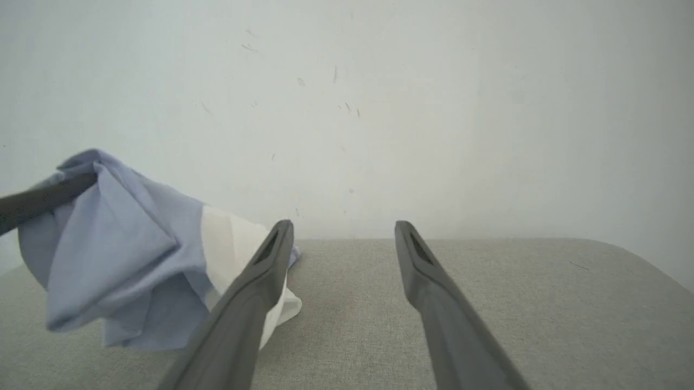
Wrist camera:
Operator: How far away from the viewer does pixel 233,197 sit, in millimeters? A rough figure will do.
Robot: about 602 millimeters
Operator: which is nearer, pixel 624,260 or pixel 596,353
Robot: pixel 596,353
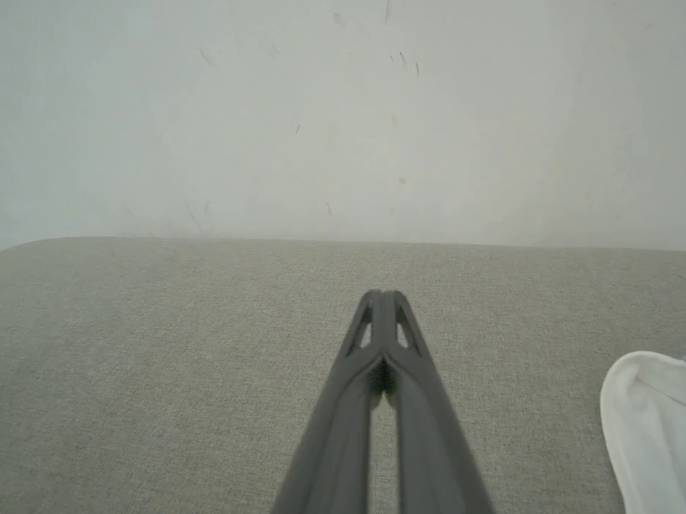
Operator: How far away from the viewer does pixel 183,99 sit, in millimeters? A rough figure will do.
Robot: about 583 millimeters
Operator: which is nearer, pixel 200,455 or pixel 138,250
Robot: pixel 200,455
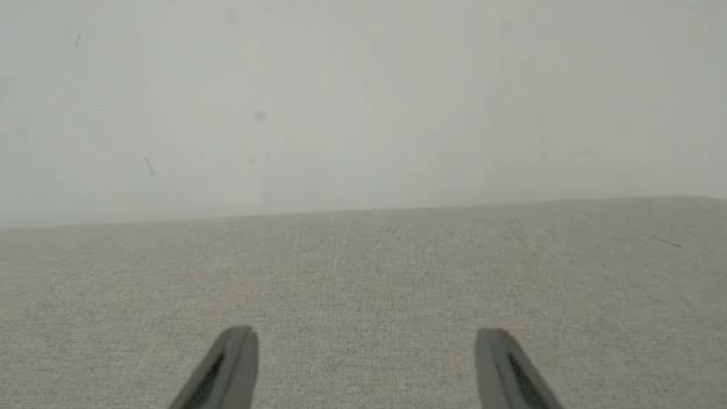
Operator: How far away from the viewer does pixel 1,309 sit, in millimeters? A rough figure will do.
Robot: about 366 millimeters
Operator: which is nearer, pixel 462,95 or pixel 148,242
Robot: pixel 148,242
